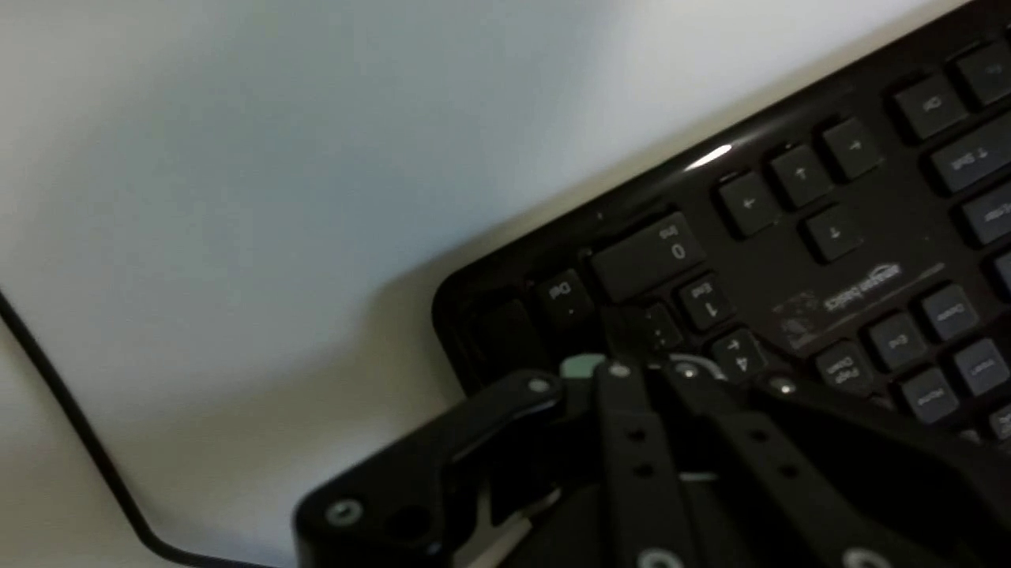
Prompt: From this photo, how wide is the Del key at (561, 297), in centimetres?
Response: 1.4

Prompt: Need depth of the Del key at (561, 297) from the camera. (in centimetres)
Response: 17.5

